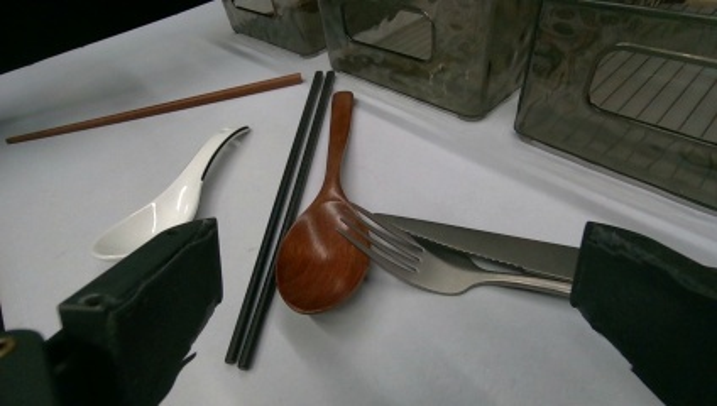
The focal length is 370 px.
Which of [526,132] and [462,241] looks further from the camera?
[526,132]

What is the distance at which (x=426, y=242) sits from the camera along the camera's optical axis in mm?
168

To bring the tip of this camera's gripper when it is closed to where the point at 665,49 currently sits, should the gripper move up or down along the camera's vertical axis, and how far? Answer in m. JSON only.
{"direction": "up", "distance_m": 0.066}

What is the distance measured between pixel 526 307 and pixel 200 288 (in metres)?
0.123

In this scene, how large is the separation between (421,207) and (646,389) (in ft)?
0.364

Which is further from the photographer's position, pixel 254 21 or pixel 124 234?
pixel 254 21

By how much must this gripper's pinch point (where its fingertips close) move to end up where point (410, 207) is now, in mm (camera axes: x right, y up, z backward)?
(18, 4, -79)

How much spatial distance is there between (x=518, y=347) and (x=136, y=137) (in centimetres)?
29.7

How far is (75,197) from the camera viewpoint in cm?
24.4

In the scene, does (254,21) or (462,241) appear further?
(254,21)

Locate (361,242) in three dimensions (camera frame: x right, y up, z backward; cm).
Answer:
(0.1, -1.7, -16.2)

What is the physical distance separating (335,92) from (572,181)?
180 mm

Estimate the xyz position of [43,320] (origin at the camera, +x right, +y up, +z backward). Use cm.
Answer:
(-15.2, -5.7, -17.6)

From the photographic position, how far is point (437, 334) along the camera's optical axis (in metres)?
0.143

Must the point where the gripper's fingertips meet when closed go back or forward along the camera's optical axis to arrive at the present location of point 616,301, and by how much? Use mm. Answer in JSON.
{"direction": "back", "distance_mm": 41}

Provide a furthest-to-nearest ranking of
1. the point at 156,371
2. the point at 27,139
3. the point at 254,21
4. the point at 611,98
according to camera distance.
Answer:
the point at 254,21 → the point at 27,139 → the point at 611,98 → the point at 156,371

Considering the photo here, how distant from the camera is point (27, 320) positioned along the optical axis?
178 mm

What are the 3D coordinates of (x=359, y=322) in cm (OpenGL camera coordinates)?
(0.0, -4.9, -15.2)

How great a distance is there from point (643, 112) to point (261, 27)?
1.087 ft

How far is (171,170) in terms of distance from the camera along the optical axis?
248mm

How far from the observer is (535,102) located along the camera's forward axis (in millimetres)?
194

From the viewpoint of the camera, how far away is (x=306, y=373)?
140 millimetres

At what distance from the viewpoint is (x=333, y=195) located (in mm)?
188

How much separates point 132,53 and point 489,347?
1.598ft

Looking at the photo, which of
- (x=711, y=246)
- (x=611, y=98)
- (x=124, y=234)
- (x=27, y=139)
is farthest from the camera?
(x=27, y=139)

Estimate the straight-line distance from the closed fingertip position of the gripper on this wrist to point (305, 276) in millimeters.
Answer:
58

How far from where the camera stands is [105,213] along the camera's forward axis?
22.6 centimetres
